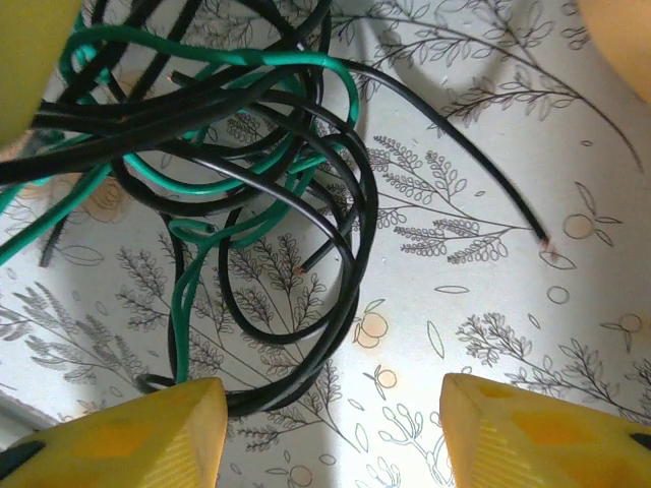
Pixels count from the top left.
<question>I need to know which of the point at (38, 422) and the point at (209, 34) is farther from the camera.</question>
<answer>The point at (38, 422)</answer>
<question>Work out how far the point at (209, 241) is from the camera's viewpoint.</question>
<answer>0.142 metres</answer>
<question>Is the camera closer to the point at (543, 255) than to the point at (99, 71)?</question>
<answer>No</answer>
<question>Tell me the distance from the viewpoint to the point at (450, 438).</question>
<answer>0.088 metres</answer>
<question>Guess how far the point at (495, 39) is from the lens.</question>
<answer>0.122 metres</answer>
